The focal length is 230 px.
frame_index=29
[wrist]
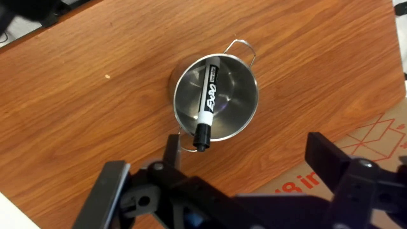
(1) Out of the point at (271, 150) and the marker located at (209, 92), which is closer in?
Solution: marker located at (209, 92)
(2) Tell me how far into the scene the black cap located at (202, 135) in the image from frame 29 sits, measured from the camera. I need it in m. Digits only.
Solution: 0.237
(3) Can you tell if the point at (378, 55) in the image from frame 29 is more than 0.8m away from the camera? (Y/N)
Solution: N
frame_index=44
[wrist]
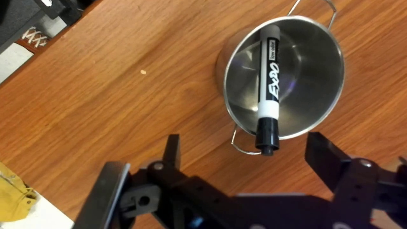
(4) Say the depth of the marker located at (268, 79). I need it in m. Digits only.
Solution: 0.184
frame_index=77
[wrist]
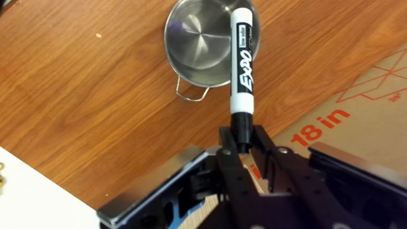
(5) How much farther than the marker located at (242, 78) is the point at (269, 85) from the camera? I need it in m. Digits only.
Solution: 0.157
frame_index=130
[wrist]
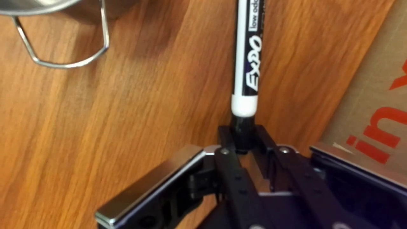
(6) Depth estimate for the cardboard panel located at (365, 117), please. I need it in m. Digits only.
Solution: 0.154
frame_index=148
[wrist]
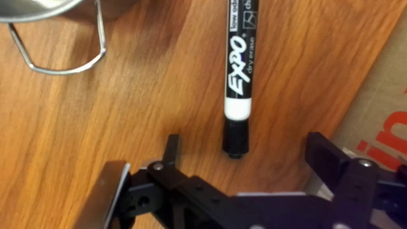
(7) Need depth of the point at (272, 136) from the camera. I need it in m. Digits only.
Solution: 0.166
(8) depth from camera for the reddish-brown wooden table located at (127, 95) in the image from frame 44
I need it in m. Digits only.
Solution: 0.243
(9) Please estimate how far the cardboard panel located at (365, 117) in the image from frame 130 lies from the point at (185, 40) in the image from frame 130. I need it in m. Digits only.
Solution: 0.129
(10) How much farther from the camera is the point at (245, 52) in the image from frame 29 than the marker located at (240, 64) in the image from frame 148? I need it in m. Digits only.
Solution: 0.172
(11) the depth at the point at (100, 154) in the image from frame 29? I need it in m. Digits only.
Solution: 0.304
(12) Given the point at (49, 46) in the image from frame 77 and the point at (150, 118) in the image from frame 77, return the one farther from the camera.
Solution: point at (150, 118) in the image from frame 77
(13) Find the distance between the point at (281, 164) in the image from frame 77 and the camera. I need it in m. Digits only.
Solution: 0.112
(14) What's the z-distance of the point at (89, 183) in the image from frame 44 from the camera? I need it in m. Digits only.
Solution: 0.272
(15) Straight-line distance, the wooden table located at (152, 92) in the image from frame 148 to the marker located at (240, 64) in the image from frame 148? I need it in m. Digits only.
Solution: 0.060
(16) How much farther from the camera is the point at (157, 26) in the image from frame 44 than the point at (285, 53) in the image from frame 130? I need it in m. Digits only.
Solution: 0.067
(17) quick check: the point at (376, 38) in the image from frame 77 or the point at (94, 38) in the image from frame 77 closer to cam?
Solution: point at (94, 38) in the image from frame 77
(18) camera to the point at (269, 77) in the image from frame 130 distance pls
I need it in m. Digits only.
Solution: 0.161
